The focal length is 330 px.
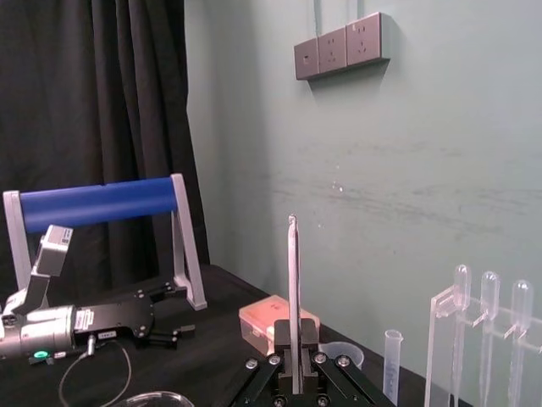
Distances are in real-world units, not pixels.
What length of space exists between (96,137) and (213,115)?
44.4cm

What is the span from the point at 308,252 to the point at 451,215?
46.1 centimetres

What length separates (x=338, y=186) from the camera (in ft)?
2.889

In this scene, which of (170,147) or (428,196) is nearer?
(428,196)

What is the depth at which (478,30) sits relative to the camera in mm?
564

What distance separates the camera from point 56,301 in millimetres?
1164

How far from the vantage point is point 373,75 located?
737 mm

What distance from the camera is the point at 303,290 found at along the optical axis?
1.085 m

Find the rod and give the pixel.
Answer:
[292, 281]

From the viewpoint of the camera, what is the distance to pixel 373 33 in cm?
67.6

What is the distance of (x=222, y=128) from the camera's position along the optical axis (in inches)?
51.43

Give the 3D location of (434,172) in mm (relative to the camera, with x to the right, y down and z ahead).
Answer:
(322, -73, 667)

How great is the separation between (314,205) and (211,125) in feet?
2.121

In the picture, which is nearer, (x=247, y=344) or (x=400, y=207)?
(x=247, y=344)

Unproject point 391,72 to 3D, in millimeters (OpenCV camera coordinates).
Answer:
(249, -289, 703)

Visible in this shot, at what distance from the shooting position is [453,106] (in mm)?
617

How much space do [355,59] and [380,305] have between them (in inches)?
23.16

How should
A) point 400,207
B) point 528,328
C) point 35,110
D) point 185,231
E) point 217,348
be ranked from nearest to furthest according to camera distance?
point 528,328 → point 217,348 → point 185,231 → point 400,207 → point 35,110
